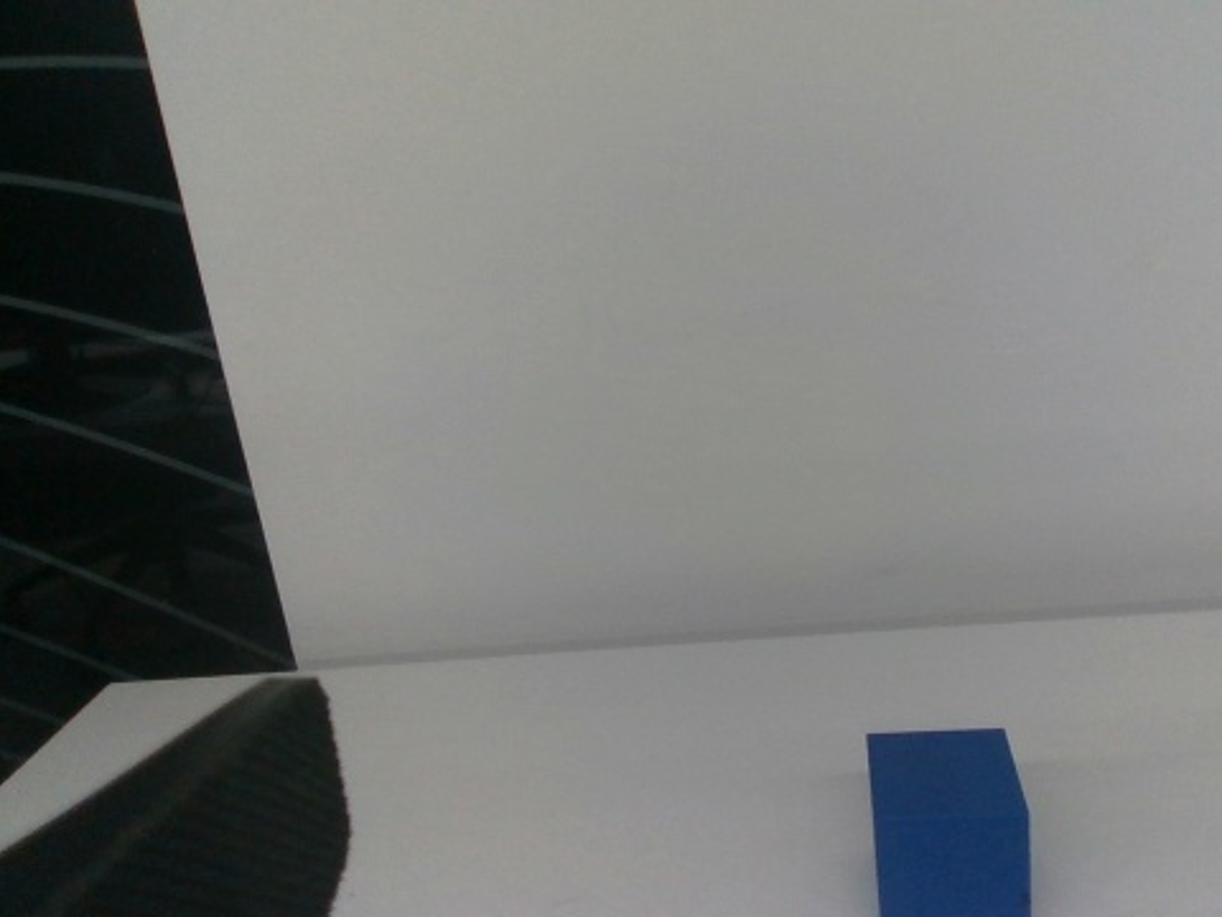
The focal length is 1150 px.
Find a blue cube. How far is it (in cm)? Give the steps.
Location: (950, 816)
Edge pixels: (874, 828), (1029, 821)
Apparent size = √((1029 - 874)² + (828 - 821)²) = 155 px
True size ≈ 4.8 cm
Distance = focal length × true size / apparent size = 1150 × 4.8 / 155 = 35.6 cm
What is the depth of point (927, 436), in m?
0.600
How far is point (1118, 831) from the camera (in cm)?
42.5
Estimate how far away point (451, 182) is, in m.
0.557
